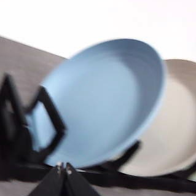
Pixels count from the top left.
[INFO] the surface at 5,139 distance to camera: 30 cm
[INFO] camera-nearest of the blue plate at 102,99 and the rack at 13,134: The rack
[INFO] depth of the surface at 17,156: 28 cm
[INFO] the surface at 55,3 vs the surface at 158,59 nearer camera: The surface at 158,59
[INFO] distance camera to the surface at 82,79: 43 cm
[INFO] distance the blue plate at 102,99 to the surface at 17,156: 15 cm
